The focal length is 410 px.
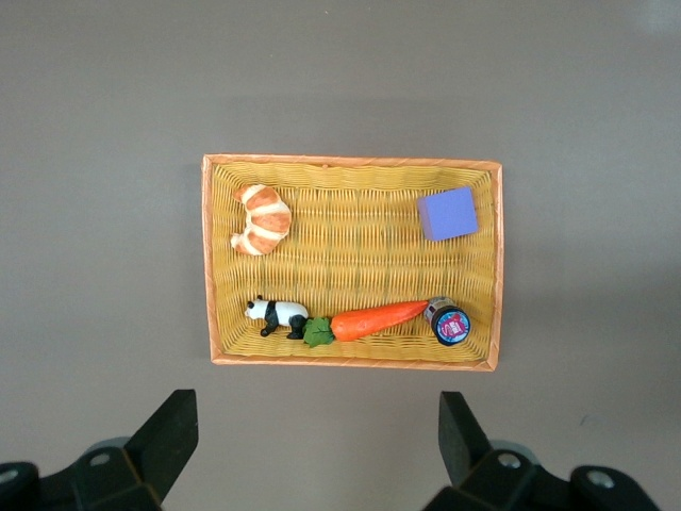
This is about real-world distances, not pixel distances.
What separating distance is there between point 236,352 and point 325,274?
16.8cm

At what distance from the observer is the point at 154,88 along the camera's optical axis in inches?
23.34

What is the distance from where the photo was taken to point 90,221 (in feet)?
2.006

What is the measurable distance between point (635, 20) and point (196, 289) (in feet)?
2.433

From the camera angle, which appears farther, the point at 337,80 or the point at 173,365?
the point at 173,365

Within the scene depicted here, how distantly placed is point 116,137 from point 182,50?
0.521ft

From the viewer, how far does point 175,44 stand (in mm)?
587

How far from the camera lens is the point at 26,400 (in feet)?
2.094

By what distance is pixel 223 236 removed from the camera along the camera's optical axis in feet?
1.911

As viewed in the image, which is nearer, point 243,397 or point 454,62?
point 454,62

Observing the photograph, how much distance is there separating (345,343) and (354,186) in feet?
0.741

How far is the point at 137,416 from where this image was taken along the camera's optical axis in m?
0.640

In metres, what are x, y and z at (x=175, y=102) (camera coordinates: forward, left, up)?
(0.595, 0.245, 0.228)

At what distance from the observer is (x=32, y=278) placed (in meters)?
0.620

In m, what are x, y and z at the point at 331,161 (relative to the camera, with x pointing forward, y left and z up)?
(0.540, 0.016, 0.129)

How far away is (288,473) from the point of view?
64.7 cm

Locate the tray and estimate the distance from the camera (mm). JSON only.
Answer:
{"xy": [351, 165], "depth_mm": 544}
